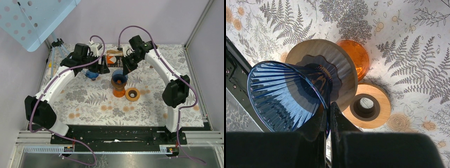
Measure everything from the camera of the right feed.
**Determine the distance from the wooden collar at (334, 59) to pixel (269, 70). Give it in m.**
around 0.068 m

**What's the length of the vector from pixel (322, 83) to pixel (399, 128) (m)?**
around 0.251 m

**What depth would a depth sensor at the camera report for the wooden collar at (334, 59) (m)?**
around 0.168 m

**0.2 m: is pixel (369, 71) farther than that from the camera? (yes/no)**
yes

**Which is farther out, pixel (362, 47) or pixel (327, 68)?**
pixel (362, 47)

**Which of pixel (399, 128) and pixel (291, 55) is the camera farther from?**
pixel (399, 128)

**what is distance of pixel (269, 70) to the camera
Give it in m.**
around 0.142 m

